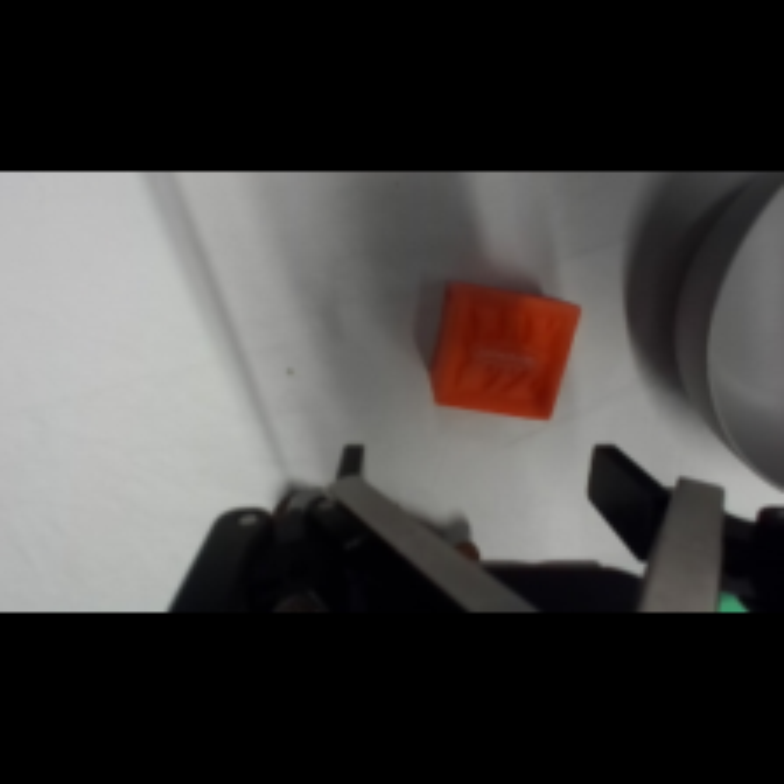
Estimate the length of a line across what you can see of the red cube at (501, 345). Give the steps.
Physical size ≈ 5.4 cm
Opposite edges: (490, 410), (511, 293)
Size in the image = sqrt((511 - 490)^2 + (410 - 293)^2) = 119 px
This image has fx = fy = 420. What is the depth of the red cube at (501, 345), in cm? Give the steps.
Depth = focal length * physical size / size in the image = 420 * 5.4 / 119 = 19.1 cm
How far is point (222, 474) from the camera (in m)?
0.267
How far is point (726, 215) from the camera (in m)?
0.190
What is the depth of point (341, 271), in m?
0.231
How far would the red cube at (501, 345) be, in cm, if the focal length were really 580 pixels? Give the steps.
Depth = focal length * physical size / size in the image = 580 * 5.4 / 119 = 26.3 cm
